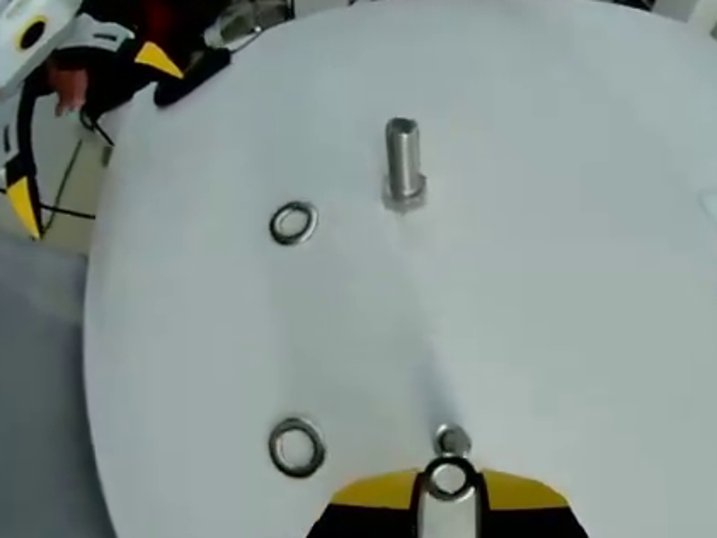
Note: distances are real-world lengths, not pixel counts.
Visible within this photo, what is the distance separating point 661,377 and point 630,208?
13.6 centimetres

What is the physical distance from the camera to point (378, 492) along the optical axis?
8.2 cm

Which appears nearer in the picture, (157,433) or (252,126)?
(157,433)

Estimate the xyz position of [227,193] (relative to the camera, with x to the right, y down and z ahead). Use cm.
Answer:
(-11.0, -6.4, 28.3)

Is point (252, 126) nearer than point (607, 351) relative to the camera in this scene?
No

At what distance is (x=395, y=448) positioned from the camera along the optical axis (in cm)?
18.0

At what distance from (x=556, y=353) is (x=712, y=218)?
0.227 meters

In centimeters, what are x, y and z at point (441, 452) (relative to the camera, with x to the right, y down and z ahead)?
(4.3, 9.9, 17.5)

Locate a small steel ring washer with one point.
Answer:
(448, 479)

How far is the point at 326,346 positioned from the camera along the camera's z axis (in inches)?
8.38

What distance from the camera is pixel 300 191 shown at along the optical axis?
0.269 meters

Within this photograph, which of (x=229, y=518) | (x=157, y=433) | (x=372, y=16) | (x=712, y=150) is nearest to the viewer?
(x=229, y=518)

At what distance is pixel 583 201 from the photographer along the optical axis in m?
0.232

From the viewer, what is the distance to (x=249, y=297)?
236 mm

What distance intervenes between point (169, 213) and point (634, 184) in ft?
1.303

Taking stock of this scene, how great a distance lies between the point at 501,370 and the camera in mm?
189

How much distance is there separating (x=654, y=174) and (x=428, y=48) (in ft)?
0.879

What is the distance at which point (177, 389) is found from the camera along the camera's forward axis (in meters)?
0.217
